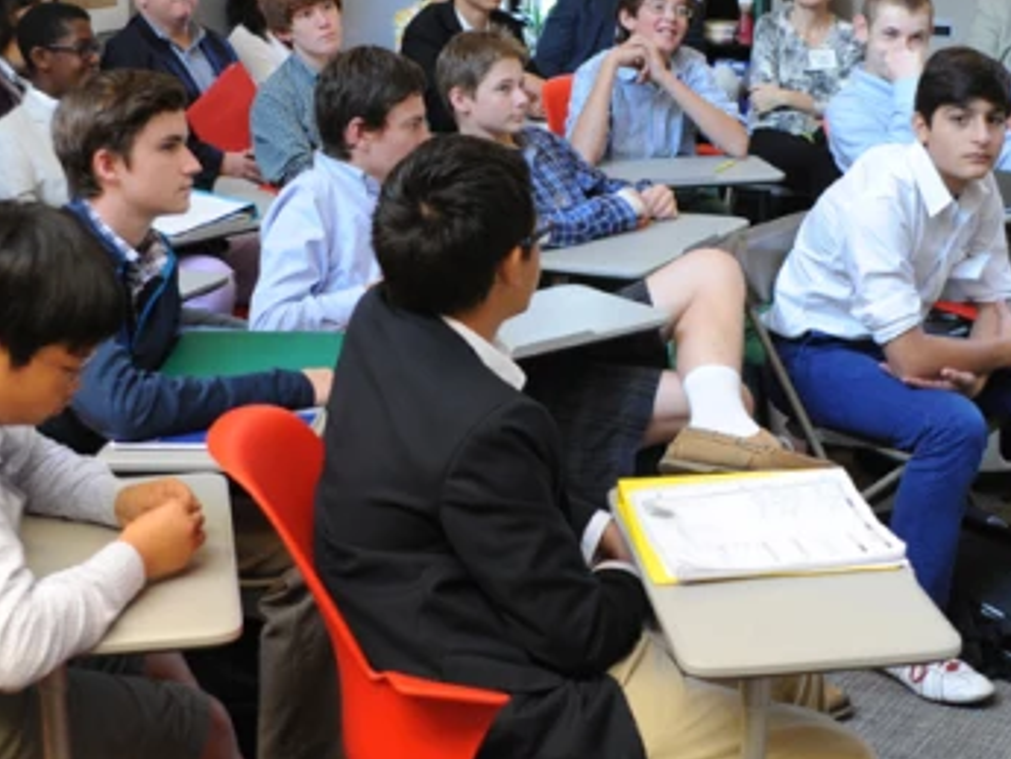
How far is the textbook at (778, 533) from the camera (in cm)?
214.6
